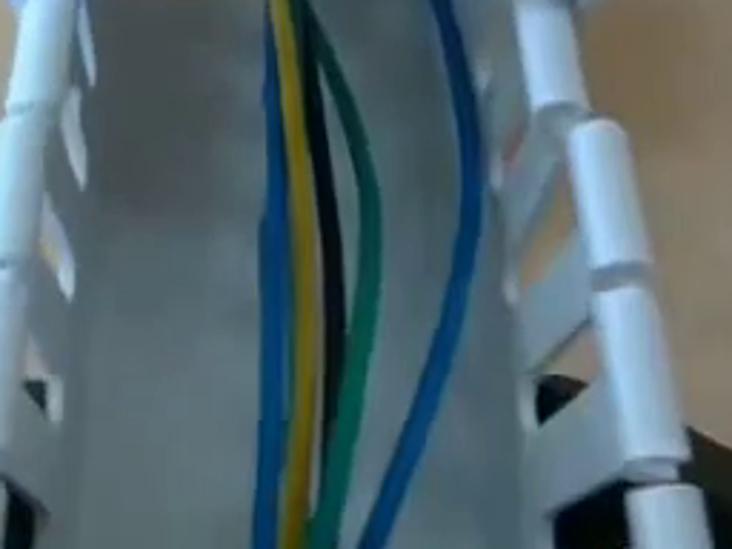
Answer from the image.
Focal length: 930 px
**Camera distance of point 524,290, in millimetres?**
Depth: 113 mm.

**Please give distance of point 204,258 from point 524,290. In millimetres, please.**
About 40 mm, straight-line.

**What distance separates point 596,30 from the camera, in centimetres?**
Close to 14.0 cm.

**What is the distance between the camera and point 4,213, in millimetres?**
I'd estimate 76 mm.

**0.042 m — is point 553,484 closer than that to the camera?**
no

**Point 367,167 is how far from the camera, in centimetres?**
Point 367,167 sits about 12.3 cm away.

